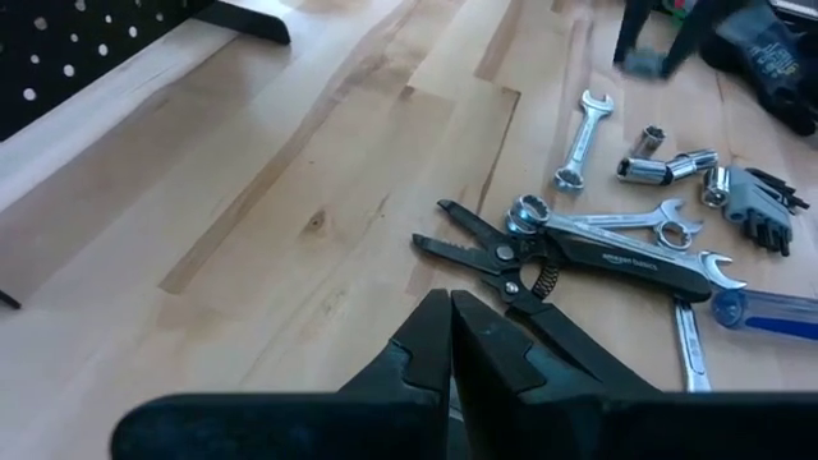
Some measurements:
How far do the fingertips need to slide left or right to match up with the black pliers at (499, 261)?
3.6 cm right
I need the distance between the fingertips and the small silver wrench at (569, 180).
20.4 cm
